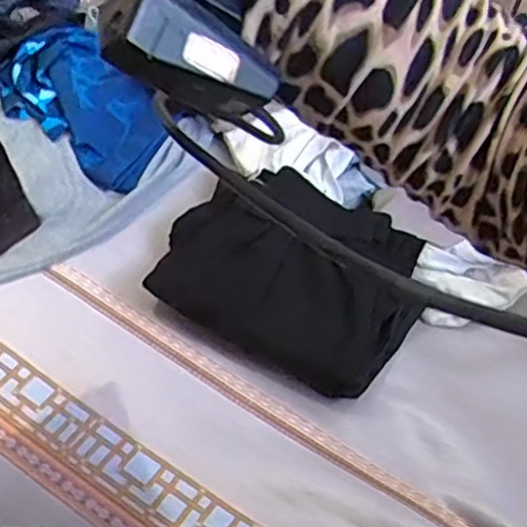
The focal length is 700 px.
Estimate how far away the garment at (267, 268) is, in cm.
77.5
